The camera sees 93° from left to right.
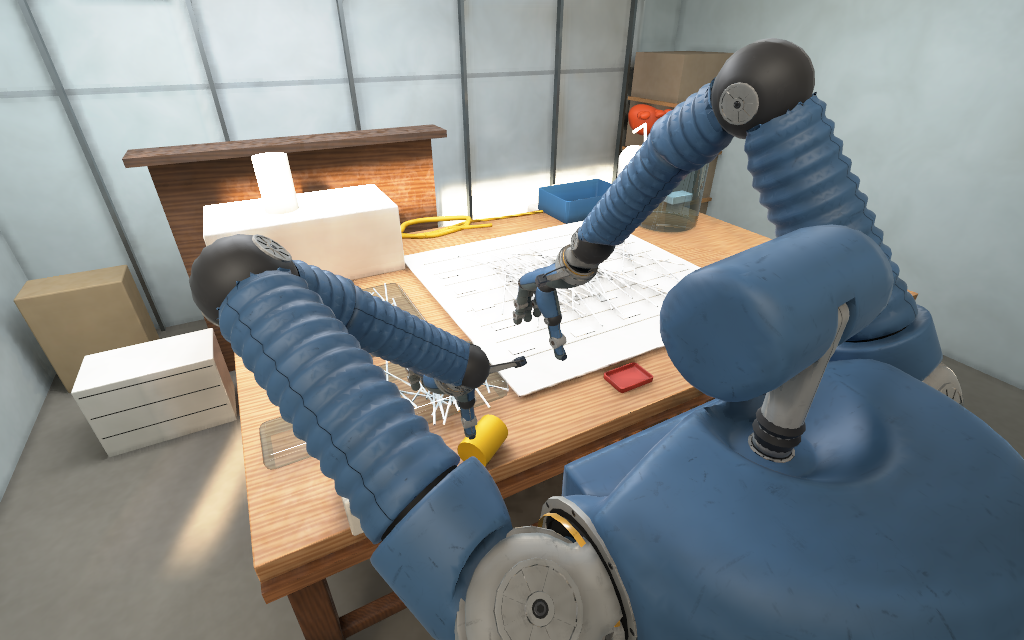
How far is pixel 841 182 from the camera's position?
0.555m

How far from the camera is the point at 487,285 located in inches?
85.78

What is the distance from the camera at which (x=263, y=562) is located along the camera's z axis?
3.503 feet

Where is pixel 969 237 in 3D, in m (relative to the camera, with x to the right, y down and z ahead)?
(2.641, -0.476, 2.806)

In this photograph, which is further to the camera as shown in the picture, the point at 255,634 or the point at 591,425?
the point at 255,634

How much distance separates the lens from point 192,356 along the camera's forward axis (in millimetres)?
2343

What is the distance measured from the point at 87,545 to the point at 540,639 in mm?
2402

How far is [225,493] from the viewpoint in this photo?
2140 mm

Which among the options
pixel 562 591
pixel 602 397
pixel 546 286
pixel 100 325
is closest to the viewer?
pixel 562 591

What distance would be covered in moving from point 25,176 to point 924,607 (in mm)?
3866

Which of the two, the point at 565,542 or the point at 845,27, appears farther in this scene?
the point at 845,27

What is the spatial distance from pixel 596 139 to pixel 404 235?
2.388 meters

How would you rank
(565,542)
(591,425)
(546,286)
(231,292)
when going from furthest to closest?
(591,425) → (546,286) → (231,292) → (565,542)

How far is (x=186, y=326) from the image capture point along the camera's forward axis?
3.340 meters

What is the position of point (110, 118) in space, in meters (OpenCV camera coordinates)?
(-2.239, -1.124, 2.712)

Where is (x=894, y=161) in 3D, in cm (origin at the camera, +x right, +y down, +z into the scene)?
(239.0, -99.0, 303.8)

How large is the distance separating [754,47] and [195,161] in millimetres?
2513

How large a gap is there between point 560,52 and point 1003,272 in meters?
3.143

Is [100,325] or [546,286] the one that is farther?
[100,325]

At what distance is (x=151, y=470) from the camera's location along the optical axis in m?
2.251

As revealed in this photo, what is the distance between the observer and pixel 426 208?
3027 millimetres

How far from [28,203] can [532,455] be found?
10.614ft

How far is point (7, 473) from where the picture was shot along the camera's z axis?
7.207 feet
